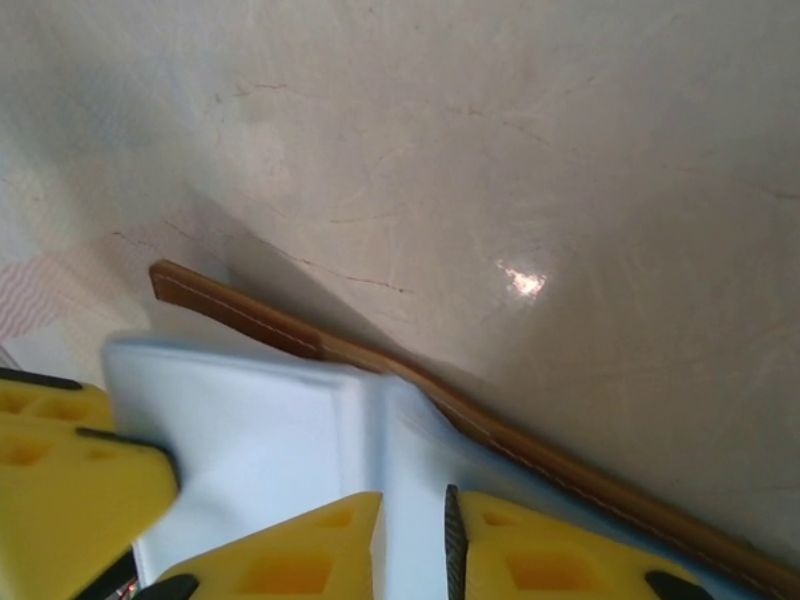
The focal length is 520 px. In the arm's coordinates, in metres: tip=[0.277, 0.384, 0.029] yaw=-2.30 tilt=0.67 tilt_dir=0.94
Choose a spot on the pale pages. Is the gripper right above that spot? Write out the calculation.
Pale pages: pixel (256, 439)
Where the gripper would land: (445, 489)
Gap right in the picture ≈ -0.040 m
Gap up in the picture ≈ 0.001 m
Picture right, in the arm's axes = (cos(yaw), sin(yaw)) = (cos(-2.30), sin(-2.30)) = (-0.666, -0.746)
Picture up, in the arm's axes = (-sin(yaw), cos(yaw)) = (0.746, -0.666)
Move = gap right × picture right + gap up × picture up = -0.040 × (-0.666, -0.746) + 0.001 × (0.746, -0.666) = (0.027, 0.029) m
Goal = tip + move = (0.277, 0.384) + (0.027, 0.029) = (0.304, 0.413) m
Distance to move = √(0.027² + 0.029²) = 0.040 m
Lined up (within 0.02 m)? 0.040 ≥ 0.02, so no
